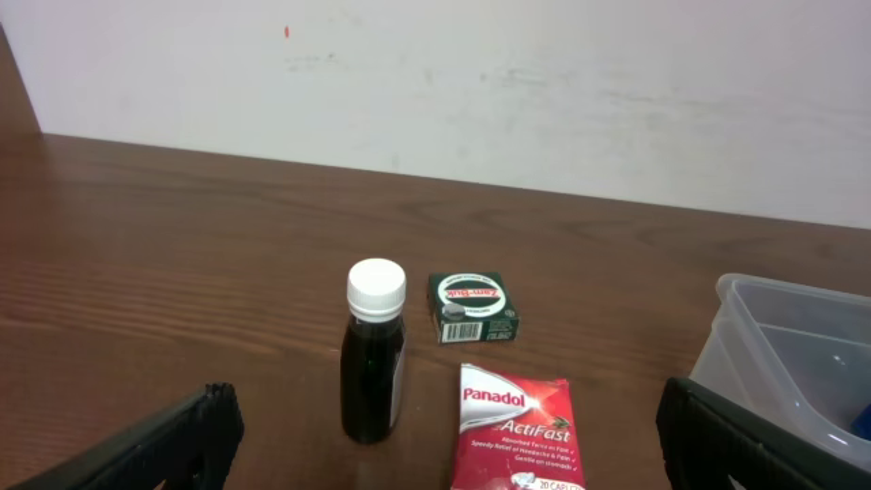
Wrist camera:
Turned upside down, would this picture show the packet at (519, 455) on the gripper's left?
Yes.
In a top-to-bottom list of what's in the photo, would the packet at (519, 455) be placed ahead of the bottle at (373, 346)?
No.
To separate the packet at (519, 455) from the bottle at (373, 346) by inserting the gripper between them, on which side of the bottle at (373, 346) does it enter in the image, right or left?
Right.
